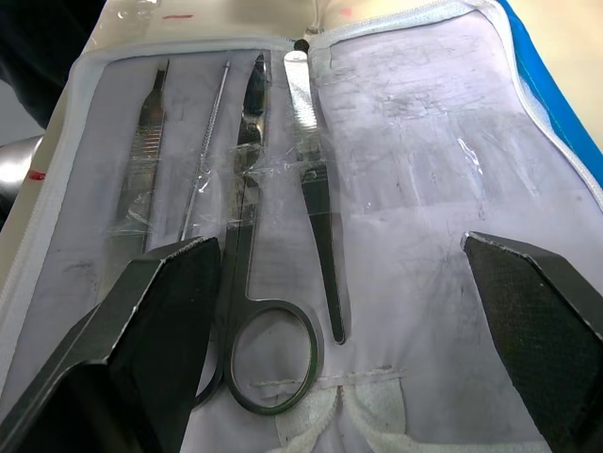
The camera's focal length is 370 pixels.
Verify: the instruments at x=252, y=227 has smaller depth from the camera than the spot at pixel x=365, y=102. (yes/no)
yes
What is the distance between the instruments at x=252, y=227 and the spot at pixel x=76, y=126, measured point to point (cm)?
About 8.3 cm apart.
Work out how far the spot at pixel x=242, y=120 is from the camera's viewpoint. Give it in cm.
Looks like 13.0 cm.
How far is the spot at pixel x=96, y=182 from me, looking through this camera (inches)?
About 4.8 in.
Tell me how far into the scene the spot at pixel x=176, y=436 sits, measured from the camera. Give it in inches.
The depth is 2.8 in.
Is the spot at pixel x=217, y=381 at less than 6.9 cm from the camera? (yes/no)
no
